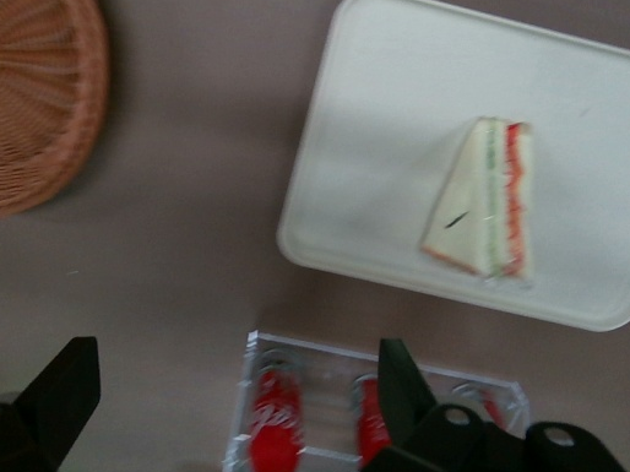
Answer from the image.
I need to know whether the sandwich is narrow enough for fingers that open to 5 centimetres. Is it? no
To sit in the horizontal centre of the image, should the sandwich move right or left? left
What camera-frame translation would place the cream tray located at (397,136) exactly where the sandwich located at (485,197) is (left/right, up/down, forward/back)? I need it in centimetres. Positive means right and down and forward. (6.6, 5.6, -3.7)
